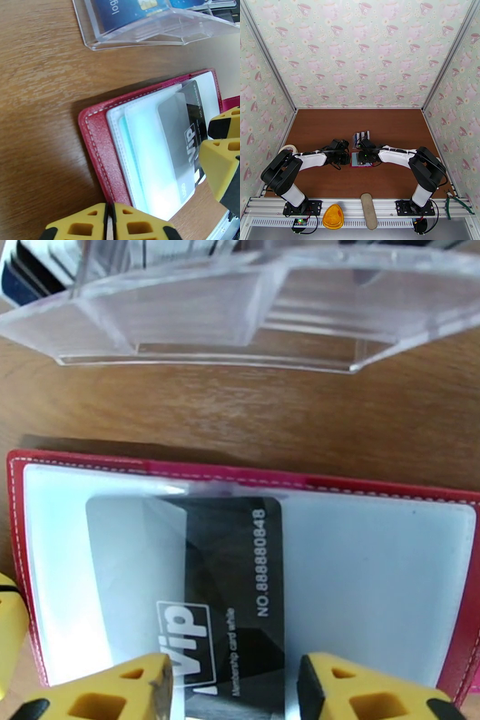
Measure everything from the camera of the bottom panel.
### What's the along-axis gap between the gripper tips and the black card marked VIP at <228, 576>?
About 0.013 metres.

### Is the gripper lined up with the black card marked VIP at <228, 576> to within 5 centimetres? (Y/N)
Y.

